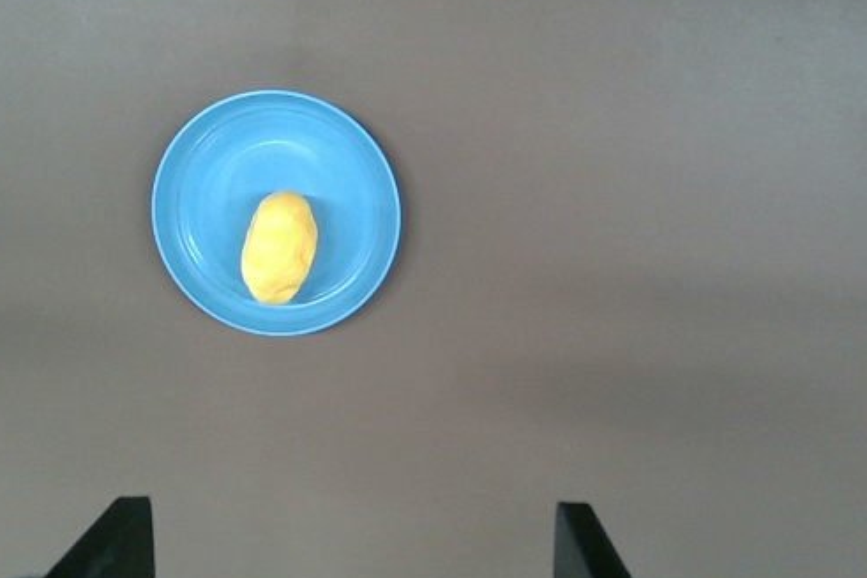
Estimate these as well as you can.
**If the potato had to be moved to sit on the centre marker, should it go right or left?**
Right.

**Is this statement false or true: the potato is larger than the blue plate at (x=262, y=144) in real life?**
False.

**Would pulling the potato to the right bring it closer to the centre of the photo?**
Yes.

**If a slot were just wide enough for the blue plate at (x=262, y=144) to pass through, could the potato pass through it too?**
Yes.

